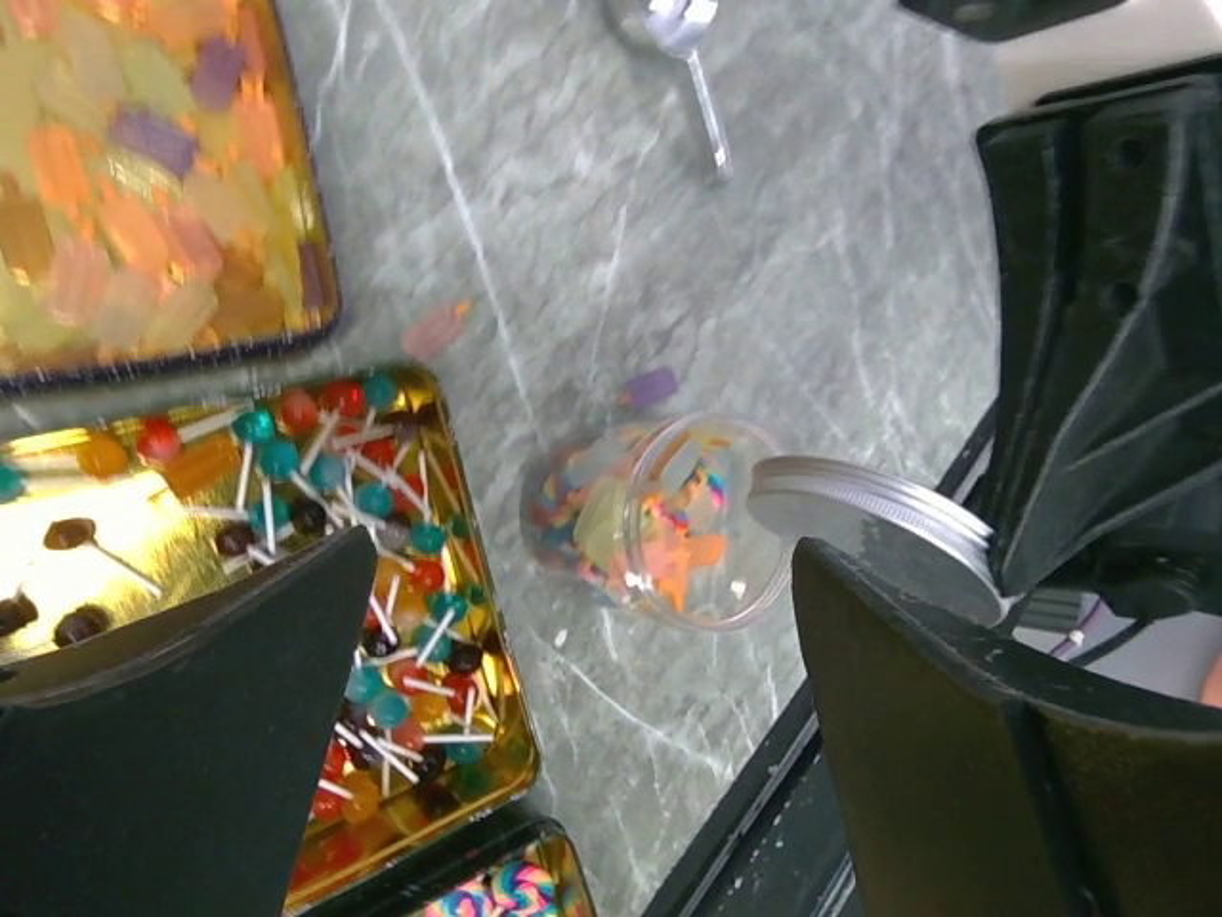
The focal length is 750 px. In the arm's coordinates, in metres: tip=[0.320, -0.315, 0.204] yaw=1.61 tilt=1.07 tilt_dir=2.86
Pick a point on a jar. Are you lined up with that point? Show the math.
Jar: pixel (650, 526)
Spot straight below the gripper: (375, 543)
Offset right in the picture: about 0.091 m
Offset up in the picture: about 0.008 m
Picture right, in the arm's axes = (cos(yaw), sin(yaw)) = (cos(1.61), sin(1.61)) = (-0.039, 0.999)
Picture up, in the arm's axes = (-sin(yaw), cos(yaw)) = (-0.999, -0.039)
Move = offset right * picture right + offset up * picture up = 0.091 * (-0.039, 0.999) + 0.008 * (-0.999, -0.039) = (-0.012, 0.091) m
New position = tip + move = (0.320, -0.315) + (-0.012, 0.091) = (0.308, -0.224) m
Length of the move = sqrt((-0.012)^2 + 0.091^2) = 0.092 m
Lined up (within 0.02 m)? 0.092 >= 0.02, so no
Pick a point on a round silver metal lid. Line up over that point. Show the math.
Round silver metal lid: pixel (871, 520)
Spot straight below the gripper: (375, 543)
Offset right in the picture: about 0.097 m
Offset up in the picture: about 0.008 m
Picture right, in the arm's axes = (cos(yaw), sin(yaw)) = (cos(1.61), sin(1.61)) = (-0.039, 0.999)
Picture up, in the arm's axes = (-sin(yaw), cos(yaw)) = (-0.999, -0.039)
Move = offset right * picture right + offset up * picture up = 0.097 * (-0.039, 0.999) + 0.008 * (-0.999, -0.039) = (-0.012, 0.097) m
New position = tip + move = (0.320, -0.315) + (-0.012, 0.097) = (0.308, -0.218) m
Length of the move = sqrt((-0.012)^2 + 0.097^2) = 0.098 m
Already lined up (within 0.02 m)? 0.098 >= 0.02, so no
